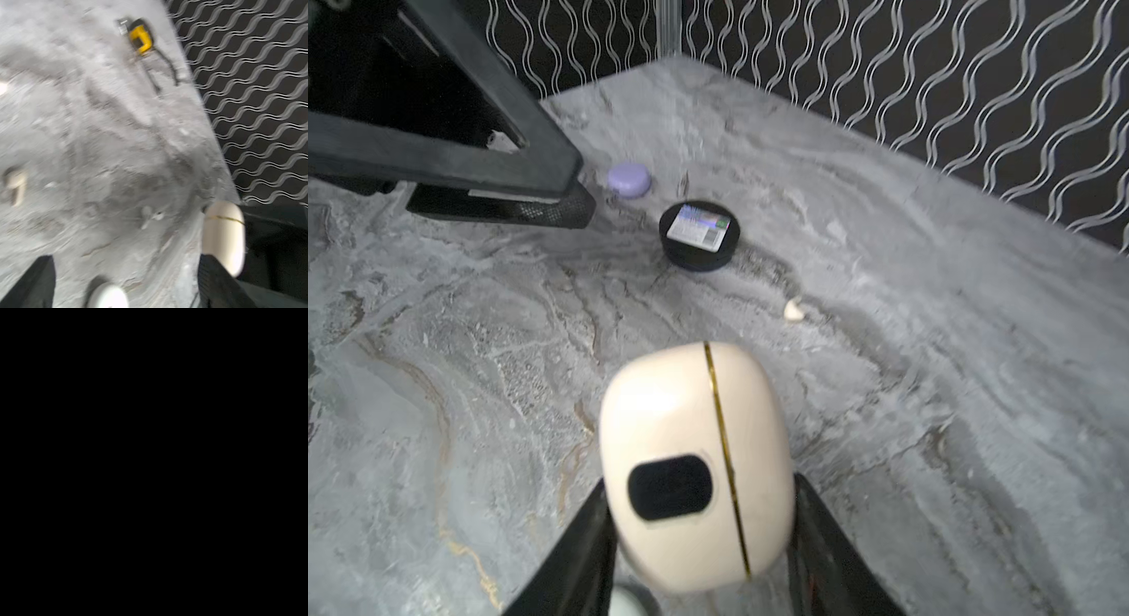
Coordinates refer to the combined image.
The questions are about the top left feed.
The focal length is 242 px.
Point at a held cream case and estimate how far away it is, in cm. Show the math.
Location: (225, 240)
Opposite edges: (202, 238), (245, 238)
Span in pixels = 245 − 202 = 43 px
True span ≈ 2.5 cm
Distance from the camera = focal length × true span / span in pixels = 242 × 2.5 / 43 = 14.1 cm
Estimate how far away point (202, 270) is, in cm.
9.8
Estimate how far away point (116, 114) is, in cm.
39.8
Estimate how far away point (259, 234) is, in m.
0.21
